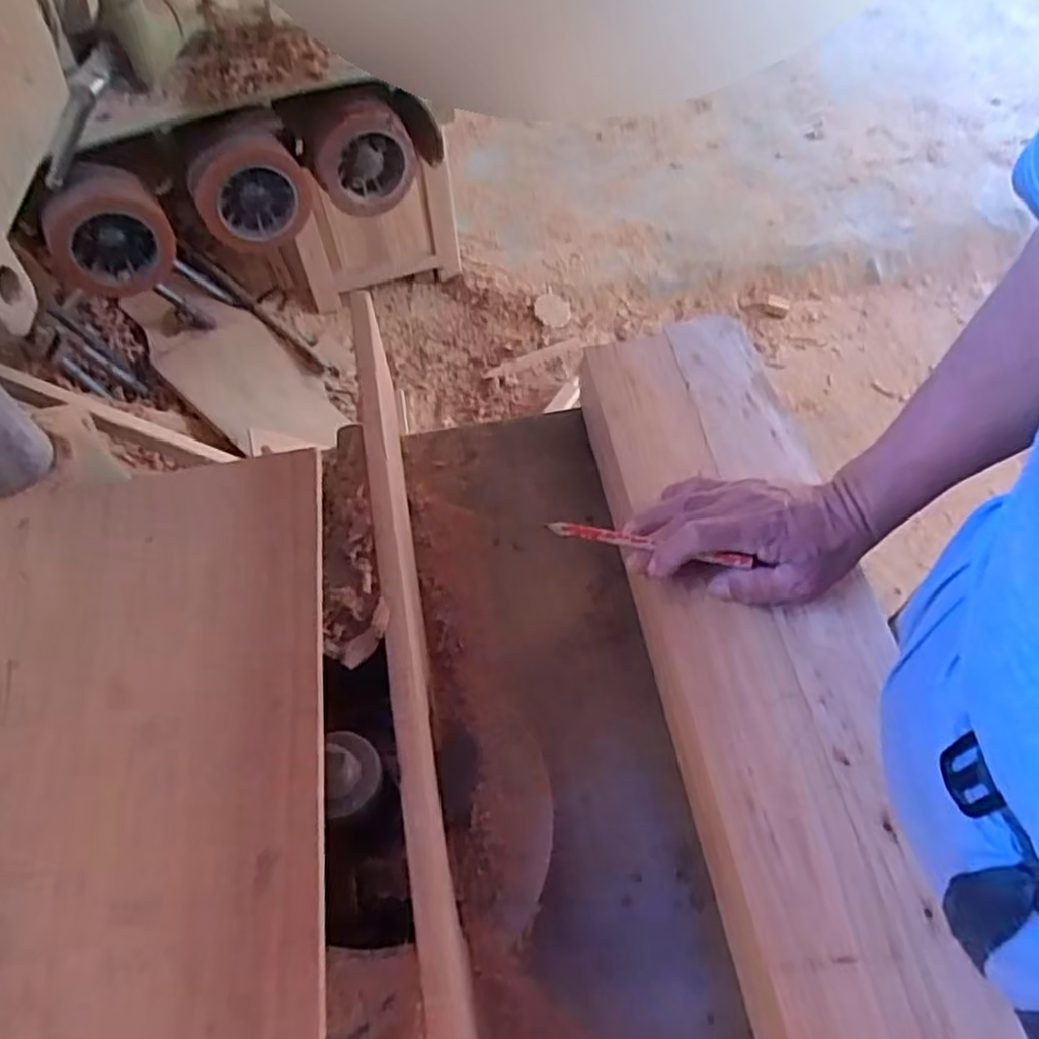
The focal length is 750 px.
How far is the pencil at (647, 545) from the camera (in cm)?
53.1
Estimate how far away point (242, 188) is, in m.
0.769
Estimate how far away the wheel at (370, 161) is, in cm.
81.1
